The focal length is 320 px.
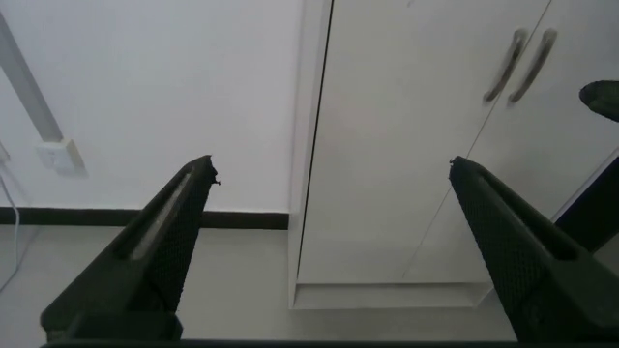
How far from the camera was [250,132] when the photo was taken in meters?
0.610

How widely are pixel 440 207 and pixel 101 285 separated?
0.466m

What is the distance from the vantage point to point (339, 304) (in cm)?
67.2

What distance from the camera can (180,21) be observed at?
483mm

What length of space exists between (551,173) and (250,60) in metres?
0.481

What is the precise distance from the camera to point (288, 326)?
63.9cm

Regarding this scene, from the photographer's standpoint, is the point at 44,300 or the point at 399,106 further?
the point at 44,300

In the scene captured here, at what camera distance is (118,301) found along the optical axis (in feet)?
0.224

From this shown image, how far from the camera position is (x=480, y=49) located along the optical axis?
314mm

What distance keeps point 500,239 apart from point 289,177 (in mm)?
598

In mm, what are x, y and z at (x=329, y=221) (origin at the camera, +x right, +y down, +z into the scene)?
(34, 64, 466)

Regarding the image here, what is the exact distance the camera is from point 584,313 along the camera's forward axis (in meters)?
0.066

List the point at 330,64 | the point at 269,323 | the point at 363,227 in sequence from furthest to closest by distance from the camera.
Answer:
the point at 269,323, the point at 363,227, the point at 330,64

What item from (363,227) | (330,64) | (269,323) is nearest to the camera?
(330,64)

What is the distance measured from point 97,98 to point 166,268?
0.589m

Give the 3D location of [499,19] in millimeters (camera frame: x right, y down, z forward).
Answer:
(185, -151, 297)

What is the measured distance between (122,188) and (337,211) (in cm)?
49.1

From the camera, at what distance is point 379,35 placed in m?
0.294

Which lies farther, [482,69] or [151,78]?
[151,78]

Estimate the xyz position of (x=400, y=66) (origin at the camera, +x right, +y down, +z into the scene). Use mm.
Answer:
(96, -113, 316)

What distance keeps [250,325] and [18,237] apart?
554 mm

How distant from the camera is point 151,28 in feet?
1.596

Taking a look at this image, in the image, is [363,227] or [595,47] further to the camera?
[363,227]
